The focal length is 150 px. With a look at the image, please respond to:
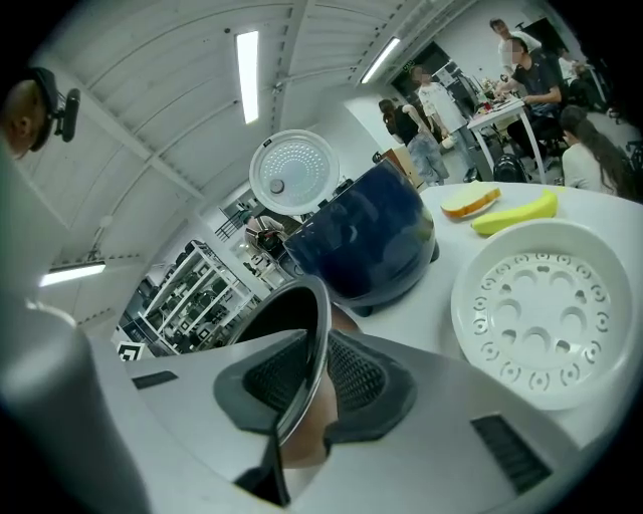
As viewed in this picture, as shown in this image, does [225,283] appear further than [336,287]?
Yes

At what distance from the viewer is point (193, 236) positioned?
2747mm

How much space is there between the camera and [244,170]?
2.76m

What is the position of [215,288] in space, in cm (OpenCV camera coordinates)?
(-182.5, 61.7, 234.6)

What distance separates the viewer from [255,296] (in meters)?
2.93

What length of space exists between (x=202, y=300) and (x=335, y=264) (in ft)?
10.40

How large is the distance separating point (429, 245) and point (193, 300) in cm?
350.5

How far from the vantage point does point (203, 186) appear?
250.1 centimetres

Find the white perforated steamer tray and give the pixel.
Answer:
[543,311]

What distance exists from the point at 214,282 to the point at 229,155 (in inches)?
94.84

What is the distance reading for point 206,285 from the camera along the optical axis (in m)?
2.43

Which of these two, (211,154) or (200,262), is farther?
(200,262)

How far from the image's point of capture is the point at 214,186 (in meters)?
2.58

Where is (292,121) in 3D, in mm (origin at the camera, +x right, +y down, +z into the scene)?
(-588, -2956, 2753)

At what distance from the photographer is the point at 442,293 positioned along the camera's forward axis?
0.662ft

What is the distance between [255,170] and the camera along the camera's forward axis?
0.41 metres

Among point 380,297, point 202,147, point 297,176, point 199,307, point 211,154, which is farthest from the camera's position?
point 199,307

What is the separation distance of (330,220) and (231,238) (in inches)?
287.14
